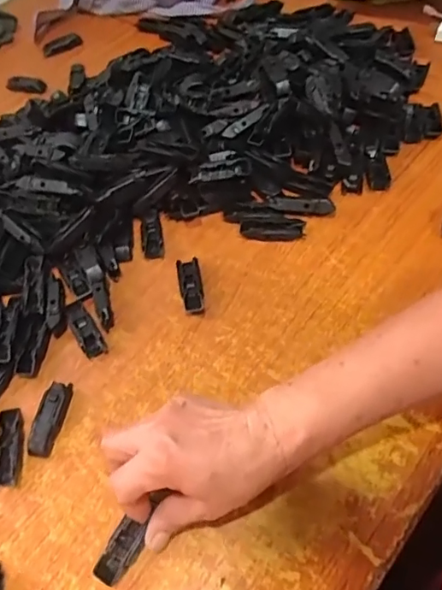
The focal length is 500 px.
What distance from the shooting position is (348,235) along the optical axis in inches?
20.89

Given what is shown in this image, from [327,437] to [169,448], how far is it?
0.10 metres

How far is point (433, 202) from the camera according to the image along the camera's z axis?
552 mm

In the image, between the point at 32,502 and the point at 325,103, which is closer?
the point at 32,502

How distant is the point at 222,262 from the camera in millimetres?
524

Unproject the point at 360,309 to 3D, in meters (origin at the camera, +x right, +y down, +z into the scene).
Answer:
(0.128, 0.014, 0.477)

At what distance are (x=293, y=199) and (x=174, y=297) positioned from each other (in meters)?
0.17

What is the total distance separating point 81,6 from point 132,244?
54.2 cm

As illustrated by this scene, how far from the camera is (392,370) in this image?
32.8 centimetres

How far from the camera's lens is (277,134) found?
1.930ft

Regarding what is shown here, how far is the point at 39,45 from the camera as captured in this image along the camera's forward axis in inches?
32.40

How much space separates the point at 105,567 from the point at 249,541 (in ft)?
0.35

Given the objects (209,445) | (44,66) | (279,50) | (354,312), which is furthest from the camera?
(44,66)

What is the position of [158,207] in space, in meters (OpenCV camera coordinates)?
(-0.071, -0.099, 0.563)

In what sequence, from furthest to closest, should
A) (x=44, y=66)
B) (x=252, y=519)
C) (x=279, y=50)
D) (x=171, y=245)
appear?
(x=44, y=66)
(x=279, y=50)
(x=171, y=245)
(x=252, y=519)

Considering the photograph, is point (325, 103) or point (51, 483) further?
point (325, 103)

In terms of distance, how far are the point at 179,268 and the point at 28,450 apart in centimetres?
22.3

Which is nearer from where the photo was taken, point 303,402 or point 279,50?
point 303,402

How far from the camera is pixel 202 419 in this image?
13.57 inches

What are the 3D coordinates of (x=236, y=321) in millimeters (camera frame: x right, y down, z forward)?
(14, 26, 480)

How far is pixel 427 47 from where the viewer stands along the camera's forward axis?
71.1 centimetres

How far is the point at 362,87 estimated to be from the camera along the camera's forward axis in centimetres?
60.9

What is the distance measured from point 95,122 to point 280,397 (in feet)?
1.33
